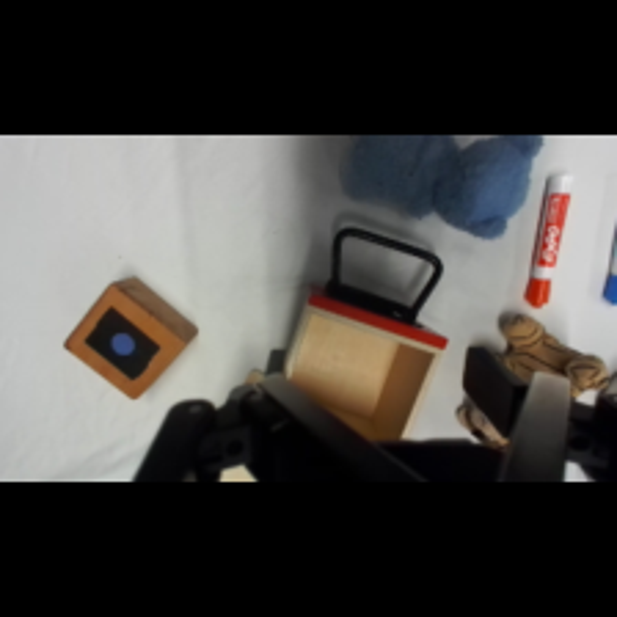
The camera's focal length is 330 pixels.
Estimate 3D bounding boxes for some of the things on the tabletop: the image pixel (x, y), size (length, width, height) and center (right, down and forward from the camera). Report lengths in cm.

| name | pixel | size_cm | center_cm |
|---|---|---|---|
| red dry erase marker | [549, 241] | [12.2, 2.2, 1.6] | [22.9, -6.2, 32.2] |
| orange wooden block | [130, 334] | [9.3, 9.0, 3.8] | [-17.7, 2.9, 34.4] |

